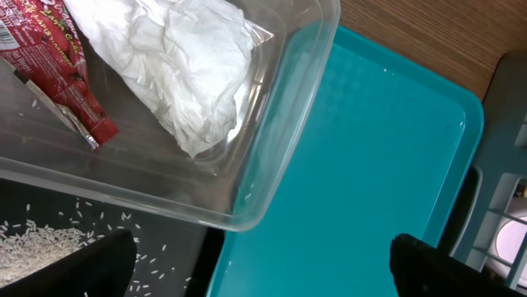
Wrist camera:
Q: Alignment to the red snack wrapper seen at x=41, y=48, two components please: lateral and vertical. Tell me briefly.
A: Shift 162 mm to the left and 53 mm up.
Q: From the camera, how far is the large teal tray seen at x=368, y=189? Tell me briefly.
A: Around 343 mm.
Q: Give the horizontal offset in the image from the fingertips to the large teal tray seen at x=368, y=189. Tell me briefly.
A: Should be 134 mm to the right.
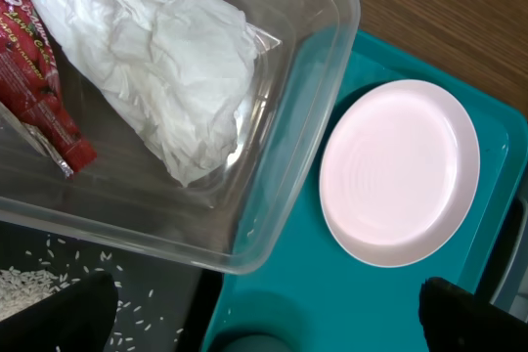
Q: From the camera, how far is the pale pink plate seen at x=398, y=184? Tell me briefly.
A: Around 336 mm.
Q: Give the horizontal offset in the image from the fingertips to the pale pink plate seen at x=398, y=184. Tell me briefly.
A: Should be 136 mm to the right.
